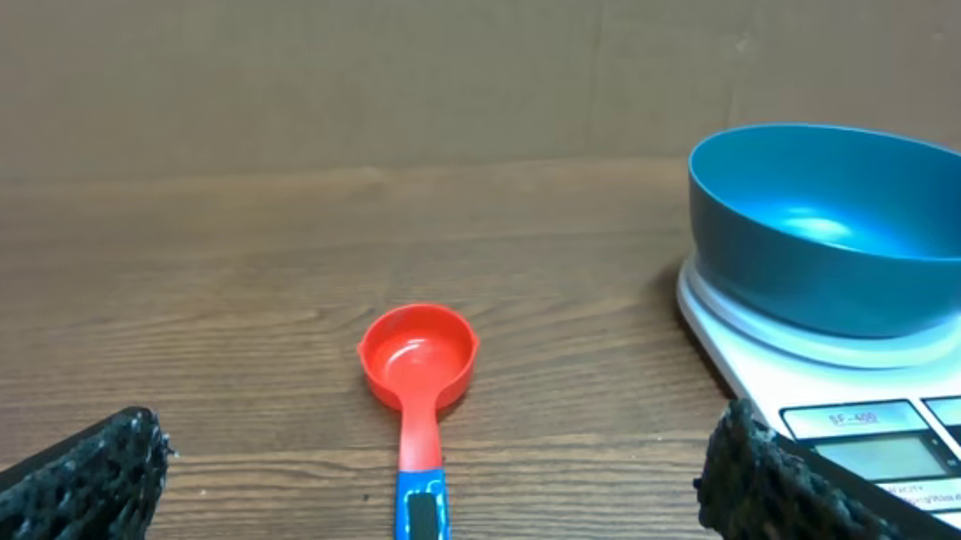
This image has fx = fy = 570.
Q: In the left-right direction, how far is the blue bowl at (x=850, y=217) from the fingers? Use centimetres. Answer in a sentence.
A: Centering the tool tip on the blue bowl at (x=850, y=217) calls for a sideways translation of 27.3 centimetres to the right.
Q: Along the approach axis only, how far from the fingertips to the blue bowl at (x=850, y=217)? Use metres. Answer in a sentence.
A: For the fingertips to be even with the blue bowl at (x=850, y=217), the arm must advance 0.278 metres.
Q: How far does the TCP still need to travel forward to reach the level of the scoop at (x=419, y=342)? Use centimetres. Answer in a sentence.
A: The gripper's remaining advance to be level with the scoop at (x=419, y=342) is 21.0 centimetres.
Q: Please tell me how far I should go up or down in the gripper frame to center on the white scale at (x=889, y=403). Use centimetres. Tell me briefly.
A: Shift 12.5 centimetres down.
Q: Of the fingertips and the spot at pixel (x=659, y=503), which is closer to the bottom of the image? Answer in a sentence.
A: The spot at pixel (x=659, y=503) is closer to the bottom edge than the fingertips.
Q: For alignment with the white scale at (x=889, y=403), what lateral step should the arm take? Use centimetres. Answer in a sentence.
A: The side offset from the fingertips to the white scale at (x=889, y=403) works out to 22.1 centimetres to the right.
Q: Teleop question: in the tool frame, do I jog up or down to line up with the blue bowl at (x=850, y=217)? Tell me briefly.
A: Move the gripper down.
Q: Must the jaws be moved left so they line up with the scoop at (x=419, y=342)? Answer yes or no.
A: yes
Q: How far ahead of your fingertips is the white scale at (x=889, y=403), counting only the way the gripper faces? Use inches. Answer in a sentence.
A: The approach depth from the fingertips to the white scale at (x=889, y=403) is about 5.7 inches.
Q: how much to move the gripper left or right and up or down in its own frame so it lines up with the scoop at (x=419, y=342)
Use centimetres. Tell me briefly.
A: You'd move 1.4 centimetres to the left and 13.4 centimetres down.
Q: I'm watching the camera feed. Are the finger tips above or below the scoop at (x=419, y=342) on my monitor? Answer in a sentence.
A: The finger tips appear below the scoop at (x=419, y=342) in the camera image.
